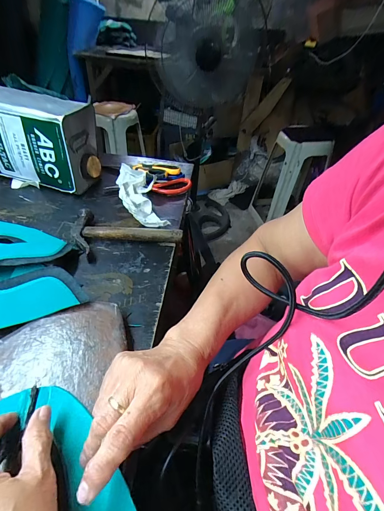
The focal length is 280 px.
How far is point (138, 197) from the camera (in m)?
0.542
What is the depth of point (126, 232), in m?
0.474
